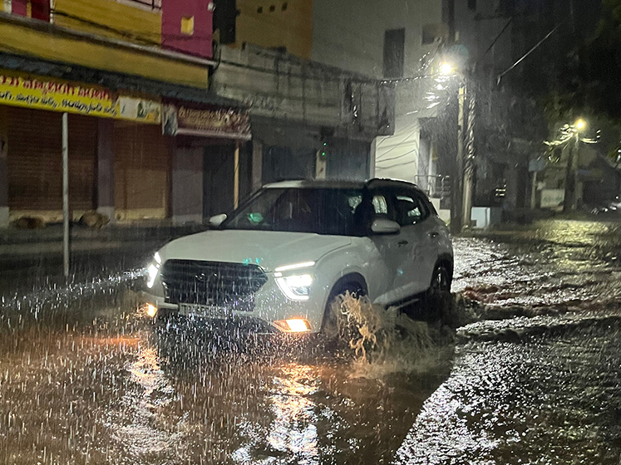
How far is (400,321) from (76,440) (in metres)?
4.08

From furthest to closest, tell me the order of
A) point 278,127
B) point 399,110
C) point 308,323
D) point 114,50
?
point 399,110 > point 278,127 > point 114,50 > point 308,323

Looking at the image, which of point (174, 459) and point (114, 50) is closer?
point (174, 459)

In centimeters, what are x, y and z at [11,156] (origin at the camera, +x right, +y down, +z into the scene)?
(-590, -150, 1504)

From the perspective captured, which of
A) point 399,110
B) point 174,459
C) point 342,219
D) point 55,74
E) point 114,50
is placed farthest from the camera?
point 399,110

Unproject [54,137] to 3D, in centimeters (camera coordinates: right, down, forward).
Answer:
(-536, -199, 1603)

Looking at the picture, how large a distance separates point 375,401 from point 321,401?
45cm

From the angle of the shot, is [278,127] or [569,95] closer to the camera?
[569,95]

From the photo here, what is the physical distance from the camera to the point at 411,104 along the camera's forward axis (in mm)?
37239

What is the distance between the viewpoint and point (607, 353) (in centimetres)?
858

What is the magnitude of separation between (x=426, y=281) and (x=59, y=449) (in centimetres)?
552

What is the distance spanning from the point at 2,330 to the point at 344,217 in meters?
4.17

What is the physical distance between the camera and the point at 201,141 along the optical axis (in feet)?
64.6

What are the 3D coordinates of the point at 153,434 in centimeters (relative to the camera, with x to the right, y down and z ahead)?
(-110, 142, 531)

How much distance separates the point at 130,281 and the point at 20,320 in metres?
3.69

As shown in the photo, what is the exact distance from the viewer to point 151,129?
735 inches

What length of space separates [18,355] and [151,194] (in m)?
11.7

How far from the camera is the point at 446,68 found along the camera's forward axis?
28.3m

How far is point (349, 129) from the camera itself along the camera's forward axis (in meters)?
27.1

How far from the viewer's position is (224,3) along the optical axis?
42.5 m

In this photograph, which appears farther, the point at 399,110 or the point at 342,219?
the point at 399,110

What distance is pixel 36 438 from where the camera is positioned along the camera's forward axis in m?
5.17

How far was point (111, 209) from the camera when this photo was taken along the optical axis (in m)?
17.5
